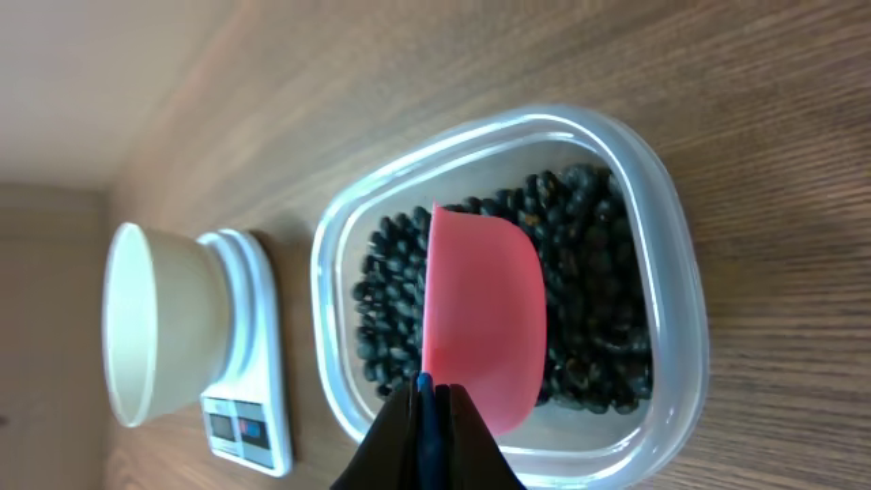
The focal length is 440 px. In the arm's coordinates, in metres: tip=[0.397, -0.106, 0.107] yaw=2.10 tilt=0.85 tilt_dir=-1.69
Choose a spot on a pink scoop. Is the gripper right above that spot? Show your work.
Pink scoop: pixel (475, 313)
Going straight down, the gripper lands at: (513, 376)
Gap right in the picture ≈ -0.007 m
Gap up in the picture ≈ 0.017 m
Picture right, in the arm's axes = (cos(yaw), sin(yaw)) = (cos(2.10), sin(2.10)) = (-0.505, 0.863)
Picture up, in the arm's axes = (-sin(yaw), cos(yaw)) = (-0.863, -0.505)
Move = gap right · picture right + gap up · picture up = -0.007 · (-0.505, 0.863) + 0.017 · (-0.863, -0.505) = (-0.011, -0.015) m
New position = tip + move = (0.397, -0.106) + (-0.011, -0.015) = (0.386, -0.121) m
Distance to move = √((-0.011)² + (-0.015)²) = 0.019 m
Lined up (within 0.02 m)? 0.019 < 0.02, so yes
